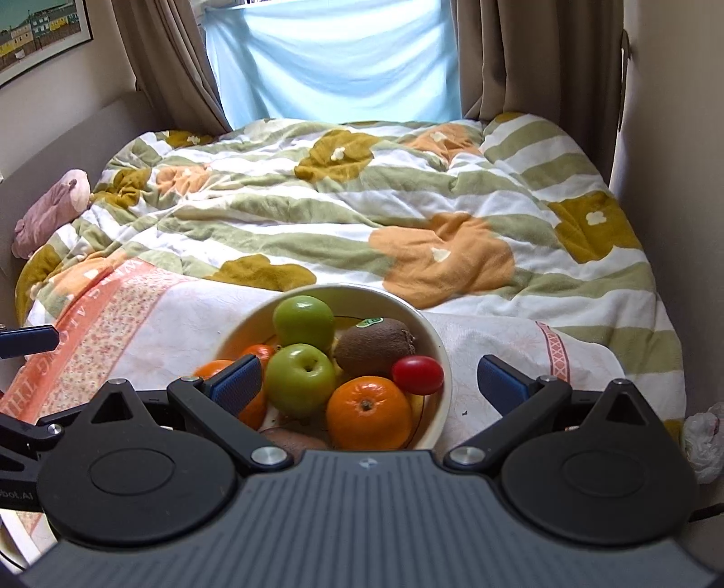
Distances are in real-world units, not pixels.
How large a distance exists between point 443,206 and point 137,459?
726 millimetres

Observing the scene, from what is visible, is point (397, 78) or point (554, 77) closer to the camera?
point (554, 77)

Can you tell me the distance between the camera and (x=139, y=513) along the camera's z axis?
34mm

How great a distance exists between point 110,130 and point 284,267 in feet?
4.273

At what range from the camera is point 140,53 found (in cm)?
111.0

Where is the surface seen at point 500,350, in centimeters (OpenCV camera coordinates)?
(11.7, 6.3, 27.4)

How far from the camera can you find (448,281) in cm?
58.1

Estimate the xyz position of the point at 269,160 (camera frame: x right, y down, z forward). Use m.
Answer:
(-0.307, -0.375, 1.004)

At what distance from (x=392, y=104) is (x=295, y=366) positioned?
4.441 ft

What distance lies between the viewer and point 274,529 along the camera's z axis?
0.126ft

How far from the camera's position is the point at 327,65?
1253 millimetres

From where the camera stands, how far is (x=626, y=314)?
0.416 meters

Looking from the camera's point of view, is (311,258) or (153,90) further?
(153,90)

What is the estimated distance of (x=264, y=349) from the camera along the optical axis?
0.270 meters

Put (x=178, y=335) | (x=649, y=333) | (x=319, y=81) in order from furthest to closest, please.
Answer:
1. (x=319, y=81)
2. (x=649, y=333)
3. (x=178, y=335)

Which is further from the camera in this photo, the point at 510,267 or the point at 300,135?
the point at 300,135

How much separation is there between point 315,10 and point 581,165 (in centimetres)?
119.2

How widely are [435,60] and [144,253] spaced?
1.266 metres

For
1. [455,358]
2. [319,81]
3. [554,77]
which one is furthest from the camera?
[319,81]

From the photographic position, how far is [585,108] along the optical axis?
0.906 metres

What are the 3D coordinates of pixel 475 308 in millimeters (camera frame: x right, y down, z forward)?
(182, 50, 541)

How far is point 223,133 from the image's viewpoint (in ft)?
4.774

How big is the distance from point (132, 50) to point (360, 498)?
1.985 meters
